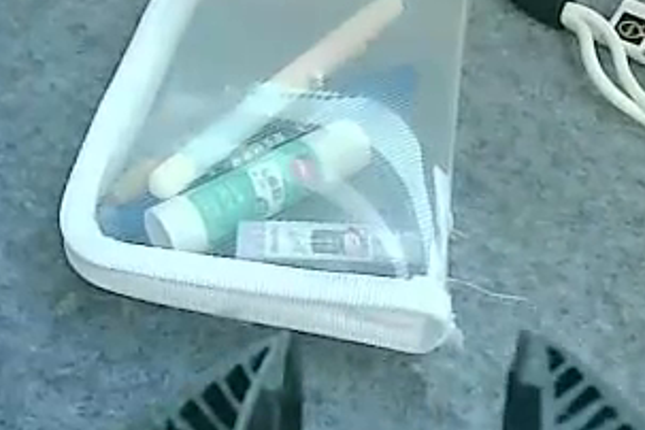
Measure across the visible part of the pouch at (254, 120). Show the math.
Physical span ~ 13.6 cm
Opposite edges: (96, 109), (455, 136)
Span in the image = sqrt((455 - 96)**2 + (136 - 109)**2) = 360 px
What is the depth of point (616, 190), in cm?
37.4
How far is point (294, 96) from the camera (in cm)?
37.3
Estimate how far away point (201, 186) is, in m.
0.326
